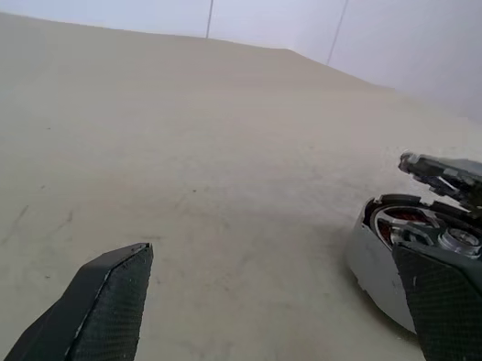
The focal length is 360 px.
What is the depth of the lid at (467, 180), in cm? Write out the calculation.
True size ≈ 2.0 cm
Edges: (460, 204), (473, 161)
Size in the image = √((473 − 460)² + (204 − 161)²) = 45 px
Depth = focal length × true size ÷ size in the image = 360 × 2.0 ÷ 45 = 16.0 cm
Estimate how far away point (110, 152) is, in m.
0.251
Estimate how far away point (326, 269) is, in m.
0.191
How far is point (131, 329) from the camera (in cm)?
8.5
